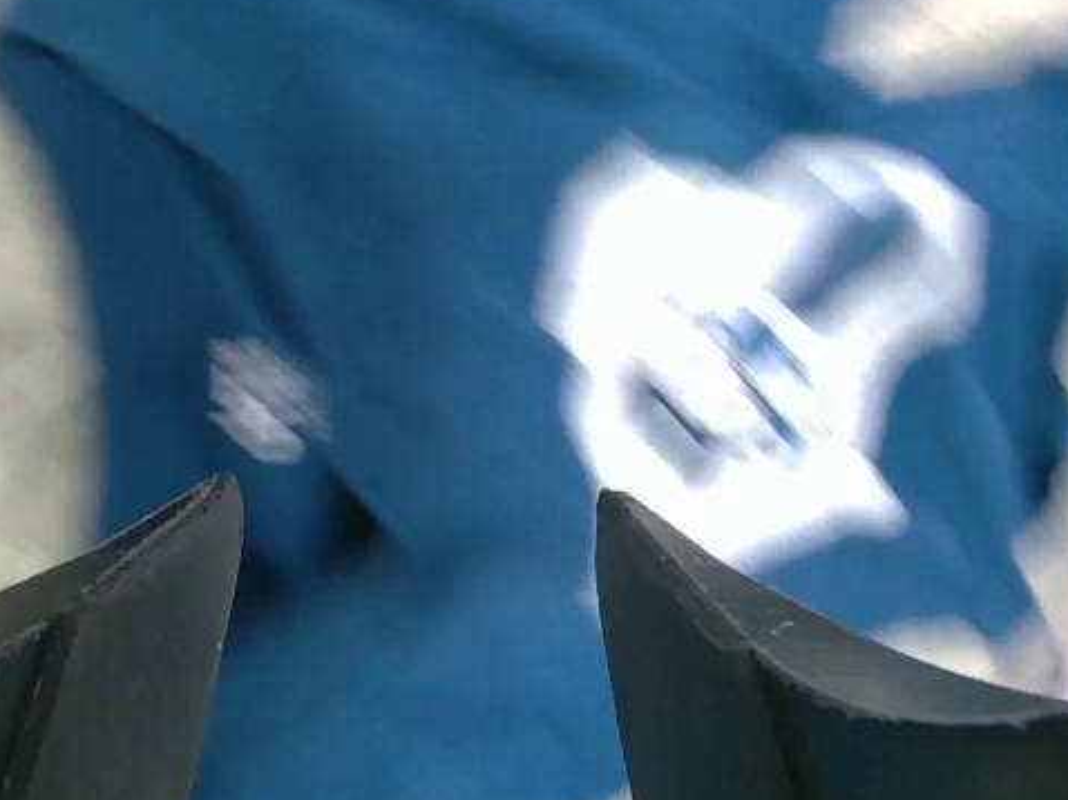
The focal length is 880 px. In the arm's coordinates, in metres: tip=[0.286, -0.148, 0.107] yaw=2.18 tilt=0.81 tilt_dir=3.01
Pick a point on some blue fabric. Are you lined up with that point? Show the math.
Blue fabric: pixel (311, 92)
Going straight down, the gripper lands at: (238, 389)
Gap right in the image ≈ 0.024 m
Gap up in the image ≈ 0.067 m
Image right, in the arm's axes = (cos(yaw), sin(yaw)) = (cos(2.18), sin(2.18)) = (-0.572, 0.820)
Image up, in the arm's axes = (-sin(yaw), cos(yaw)) = (-0.820, -0.572)
Move = gap right × image right + gap up × image up = 0.024 × (-0.572, 0.820) + 0.067 × (-0.820, -0.572) = (-0.069, -0.019) m
Target = tip + move = (0.286, -0.148) + (-0.069, -0.019) = (0.217, -0.167) m
Distance to move = √((-0.069)² + (-0.019)²) = 0.072 m
Lined up (within 0.02 m)? 0.072 ≥ 0.02, so no
